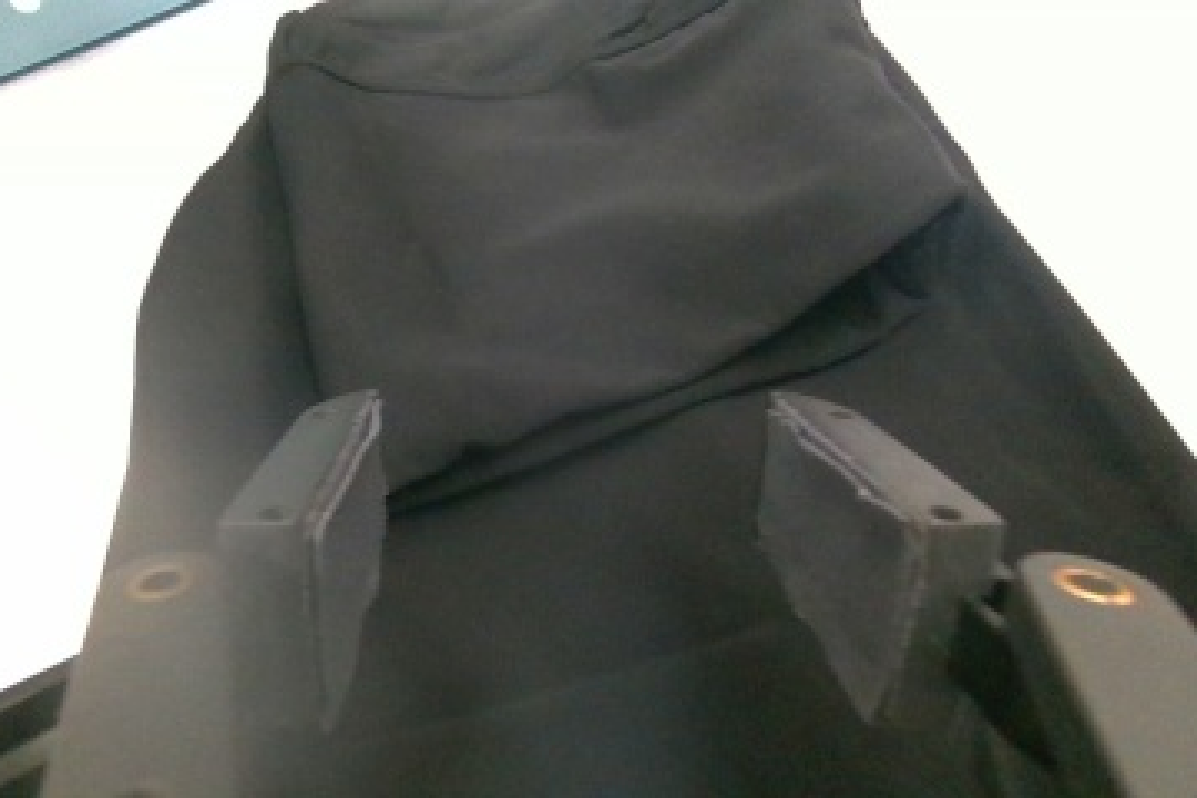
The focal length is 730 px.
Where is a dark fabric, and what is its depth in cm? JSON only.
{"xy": [583, 217], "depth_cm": 19.5}
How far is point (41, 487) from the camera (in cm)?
15.6
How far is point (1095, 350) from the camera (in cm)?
13.9
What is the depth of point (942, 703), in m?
0.072
